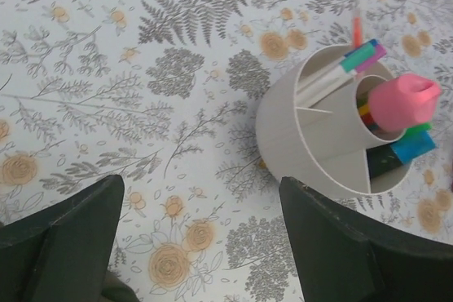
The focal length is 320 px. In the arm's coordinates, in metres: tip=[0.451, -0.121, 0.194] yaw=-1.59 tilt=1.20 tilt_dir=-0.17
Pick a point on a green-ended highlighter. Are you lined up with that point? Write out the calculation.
Green-ended highlighter: pixel (327, 79)
Where the gripper would land if lowered straight down: (139, 211)
Offset right in the picture ≈ 0.148 m
Offset up in the picture ≈ 0.116 m
Picture right, in the arm's axes = (cos(yaw), sin(yaw)) = (cos(-1.59), sin(-1.59)) = (-0.019, -1.000)
Picture up, in the arm's axes = (-sin(yaw), cos(yaw)) = (1.000, -0.019)
Move = offset right × picture right + offset up × picture up = 0.148 × (-0.019, -1.000) + 0.116 × (1.000, -0.019) = (0.113, -0.150) m
Target = tip + move = (0.451, -0.121) + (0.113, -0.150) = (0.564, -0.271) m
Distance to move = √(0.113² + (-0.150)²) = 0.188 m
Lined up (within 0.02 m)? 0.188 ≥ 0.02, so no
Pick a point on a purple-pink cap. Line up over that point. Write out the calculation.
Purple-pink cap: pixel (402, 102)
Where the gripper would land if lowered straight down: (139, 211)
Offset right in the picture ≈ 0.170 m
Offset up in the picture ≈ 0.075 m
Picture right, in the arm's axes = (cos(yaw), sin(yaw)) = (cos(-1.59), sin(-1.59)) = (-0.019, -1.000)
Picture up, in the arm's axes = (-sin(yaw), cos(yaw)) = (1.000, -0.019)
Move = offset right × picture right + offset up × picture up = 0.170 × (-0.019, -1.000) + 0.075 × (1.000, -0.019) = (0.072, -0.171) m
Target = tip + move = (0.451, -0.121) + (0.072, -0.171) = (0.523, -0.292) m
Distance to move = √(0.072² + (-0.171)²) = 0.186 m
Lined up before the move (within 0.02 m)? 0.186 ≥ 0.02, so no
